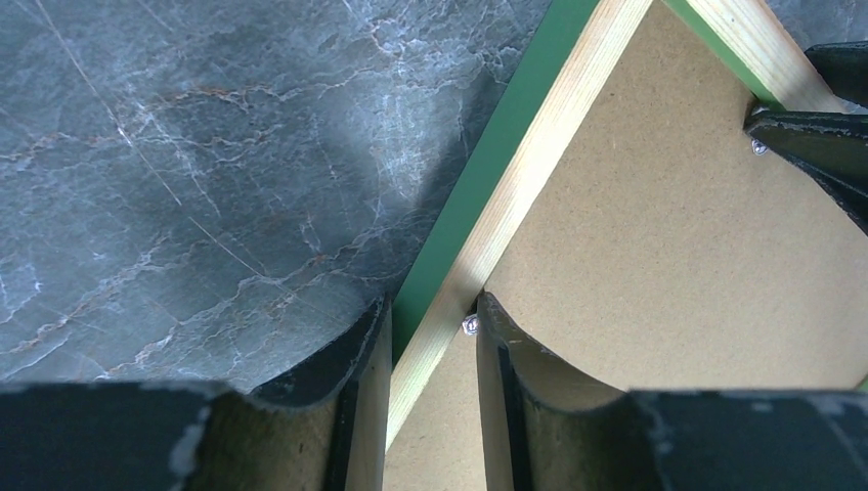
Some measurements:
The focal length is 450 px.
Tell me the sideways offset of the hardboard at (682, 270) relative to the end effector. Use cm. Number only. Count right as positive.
10.7
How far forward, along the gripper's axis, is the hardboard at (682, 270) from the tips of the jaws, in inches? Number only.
1.3
